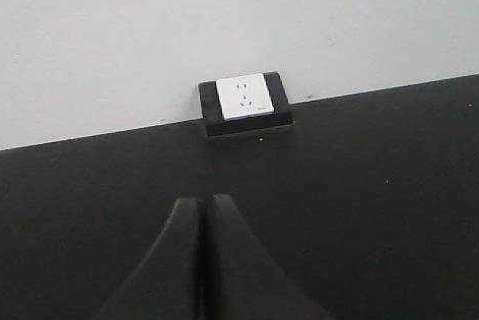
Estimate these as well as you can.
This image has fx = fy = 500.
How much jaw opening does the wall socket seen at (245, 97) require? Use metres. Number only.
0.085

